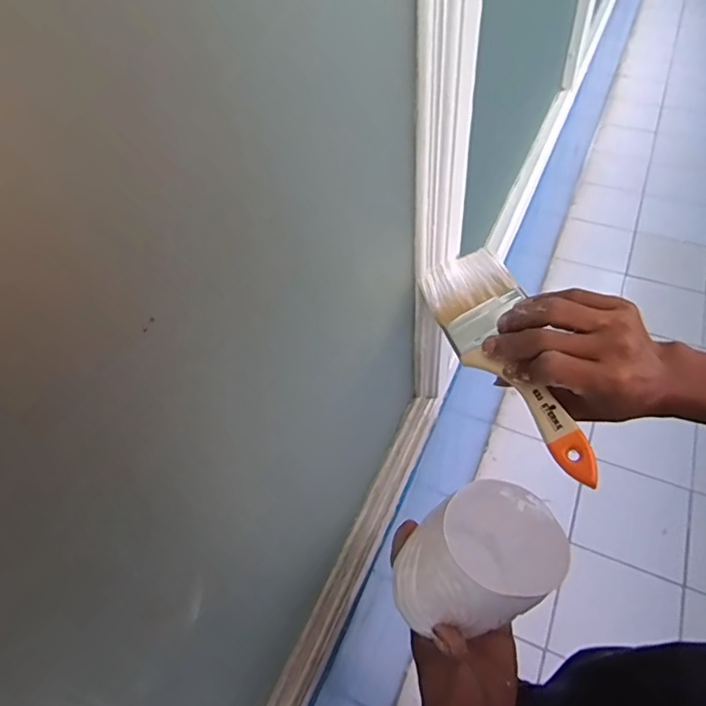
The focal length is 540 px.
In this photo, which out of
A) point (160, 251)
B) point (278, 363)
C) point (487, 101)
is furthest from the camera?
point (487, 101)

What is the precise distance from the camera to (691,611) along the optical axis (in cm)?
152.0

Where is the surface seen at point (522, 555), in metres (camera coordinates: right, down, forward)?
(0.126, 0.151, 0.406)

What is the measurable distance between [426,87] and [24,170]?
0.381 metres

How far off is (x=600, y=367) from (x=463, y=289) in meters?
0.130

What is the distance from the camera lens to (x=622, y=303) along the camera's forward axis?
39.2cm

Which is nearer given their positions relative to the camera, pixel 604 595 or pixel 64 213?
pixel 64 213

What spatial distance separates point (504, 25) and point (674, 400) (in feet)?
2.760

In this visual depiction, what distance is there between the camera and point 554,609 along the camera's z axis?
1507mm

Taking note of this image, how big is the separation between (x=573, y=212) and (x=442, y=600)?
2.670m

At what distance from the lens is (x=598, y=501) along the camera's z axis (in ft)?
5.489

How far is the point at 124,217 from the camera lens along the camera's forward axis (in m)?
0.561

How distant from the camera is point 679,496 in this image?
67.31 inches

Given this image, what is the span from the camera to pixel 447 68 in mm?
332

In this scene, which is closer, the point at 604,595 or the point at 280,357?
the point at 280,357

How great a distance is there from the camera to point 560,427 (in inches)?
15.18

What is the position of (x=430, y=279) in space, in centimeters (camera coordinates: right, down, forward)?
(6.5, -6.1, 45.3)

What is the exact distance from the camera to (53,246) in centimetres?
51.6

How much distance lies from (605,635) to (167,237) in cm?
154.8

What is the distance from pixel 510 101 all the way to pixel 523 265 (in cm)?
144.0

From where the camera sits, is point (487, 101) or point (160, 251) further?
point (487, 101)

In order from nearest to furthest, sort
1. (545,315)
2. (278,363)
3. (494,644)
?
(545,315)
(494,644)
(278,363)

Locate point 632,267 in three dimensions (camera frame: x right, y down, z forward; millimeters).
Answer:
(1220, -372, 2369)
